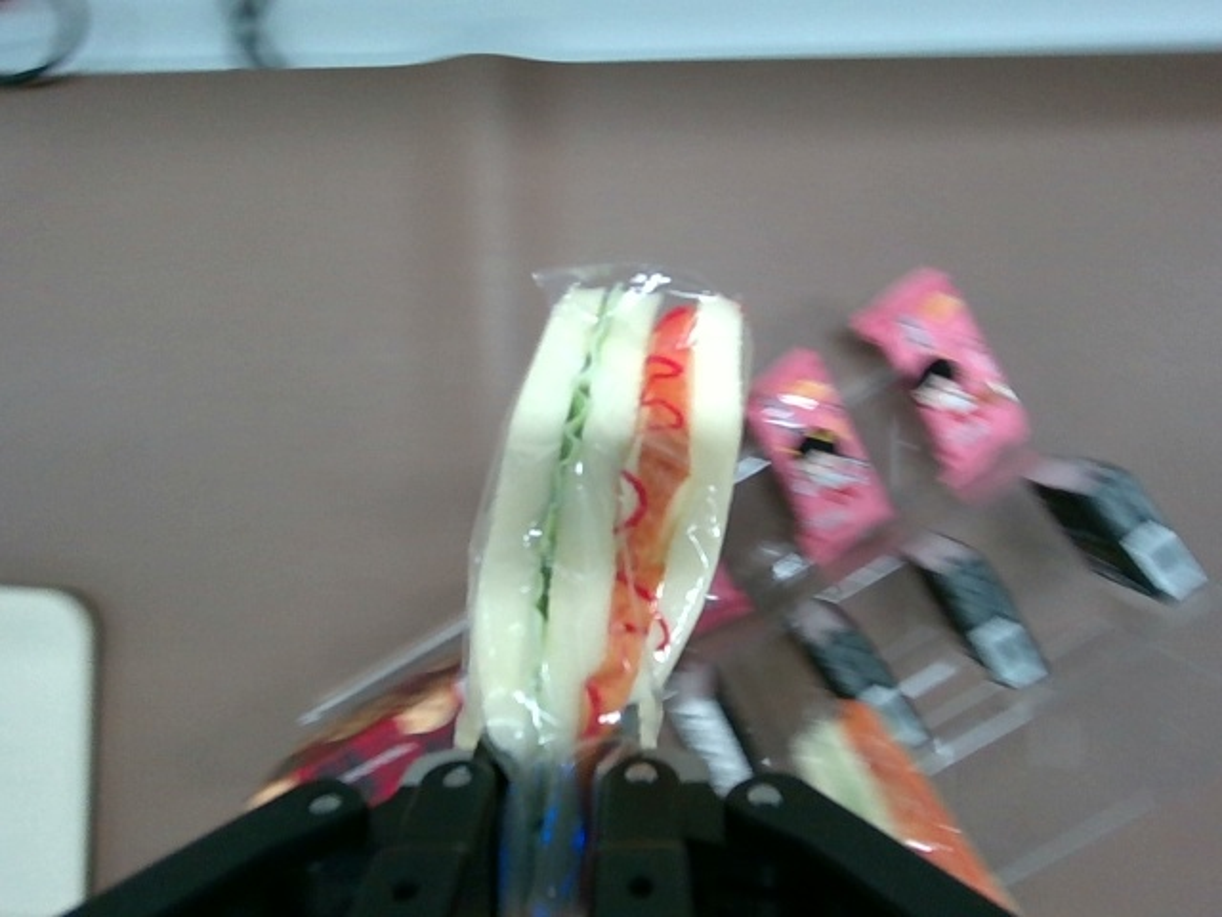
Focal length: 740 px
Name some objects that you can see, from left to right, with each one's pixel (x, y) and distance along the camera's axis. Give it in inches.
white plastic object: [46, 637]; 21.0 in
red food package: [371, 747]; 16.4 in
pink snack package: [726, 604]; 18.2 in
pink snack package: [797, 415]; 17.6 in
pink snack package: [925, 329]; 17.4 in
clear plastic tray: [1125, 717]; 20.5 in

